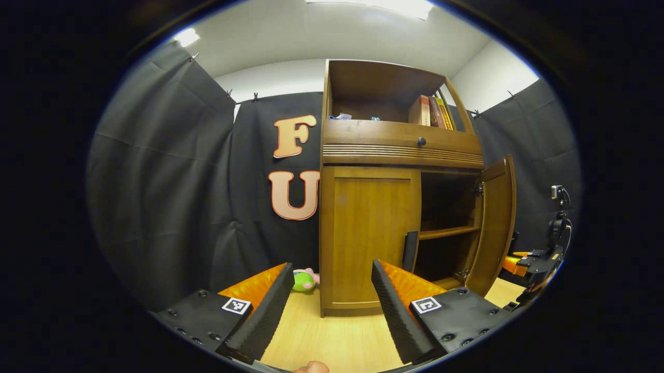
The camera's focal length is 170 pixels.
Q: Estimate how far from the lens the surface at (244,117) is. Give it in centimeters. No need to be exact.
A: 105
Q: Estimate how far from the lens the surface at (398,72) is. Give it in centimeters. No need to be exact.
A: 59
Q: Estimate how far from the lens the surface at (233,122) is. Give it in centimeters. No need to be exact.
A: 102
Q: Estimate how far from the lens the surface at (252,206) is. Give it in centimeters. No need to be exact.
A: 101
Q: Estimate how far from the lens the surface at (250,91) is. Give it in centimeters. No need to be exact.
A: 127
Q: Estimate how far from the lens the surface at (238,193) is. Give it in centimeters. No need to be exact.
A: 96
